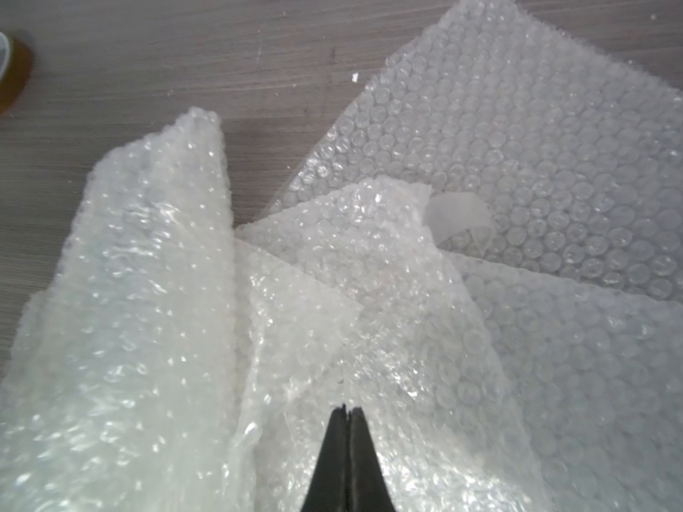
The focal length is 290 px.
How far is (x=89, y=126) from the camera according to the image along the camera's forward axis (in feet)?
0.854

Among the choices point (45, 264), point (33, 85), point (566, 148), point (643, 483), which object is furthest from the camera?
point (33, 85)

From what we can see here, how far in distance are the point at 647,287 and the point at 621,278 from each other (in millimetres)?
10

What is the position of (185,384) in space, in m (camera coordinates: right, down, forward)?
(-0.063, 0.048, 0.118)

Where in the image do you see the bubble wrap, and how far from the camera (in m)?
(555, 186), 0.144 m

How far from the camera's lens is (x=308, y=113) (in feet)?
0.647

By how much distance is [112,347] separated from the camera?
11.8 cm

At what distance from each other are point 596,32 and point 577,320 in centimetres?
15.3

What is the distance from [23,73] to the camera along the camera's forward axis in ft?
0.961

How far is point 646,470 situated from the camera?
0.110m

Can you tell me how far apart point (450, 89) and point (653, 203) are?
0.116m

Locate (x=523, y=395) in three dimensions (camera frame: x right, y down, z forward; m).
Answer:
(0.082, 0.058, 0.125)

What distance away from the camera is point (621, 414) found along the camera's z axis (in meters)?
0.115

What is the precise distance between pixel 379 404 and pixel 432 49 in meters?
0.196

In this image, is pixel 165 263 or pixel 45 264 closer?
pixel 165 263

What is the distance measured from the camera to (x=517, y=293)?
0.136 metres

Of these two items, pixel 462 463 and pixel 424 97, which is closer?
pixel 462 463

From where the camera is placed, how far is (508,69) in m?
0.164
